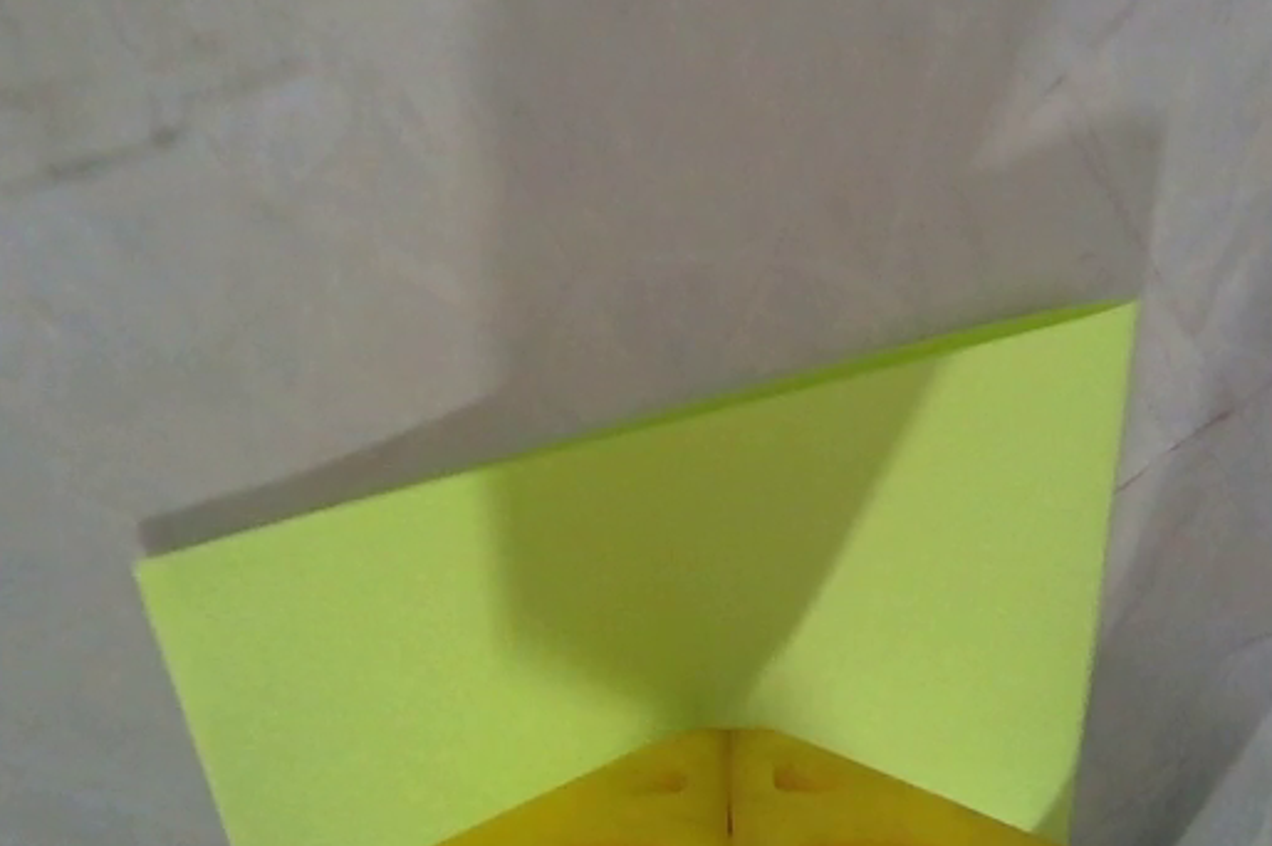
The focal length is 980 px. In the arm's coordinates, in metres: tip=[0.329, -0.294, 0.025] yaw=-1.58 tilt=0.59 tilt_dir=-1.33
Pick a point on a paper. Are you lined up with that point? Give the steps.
Paper: pixel (847, 560)
Going straight down, the gripper lands at: (700, 755)
Gap right in the picture: about 0.017 m
Gap up in the picture: about 0.017 m
Picture right, in the arm's axes = (cos(yaw), sin(yaw)) = (cos(-1.58), sin(-1.58)) = (-0.009, -1.000)
Picture up, in the arm's axes = (-sin(yaw), cos(yaw)) = (1.000, -0.009)
Move = gap right * picture right + gap up * picture up = 0.017 * (-0.009, -1.000) + 0.017 * (1.000, -0.009) = (0.017, -0.017) m
New position = tip + move = (0.329, -0.294) + (0.017, -0.017) = (0.346, -0.311) m
Length of the move = sqrt(0.017^2 + (-0.017)^2) = 0.024 m
Lined up (within 0.02 m)? 0.024 >= 0.02, so no
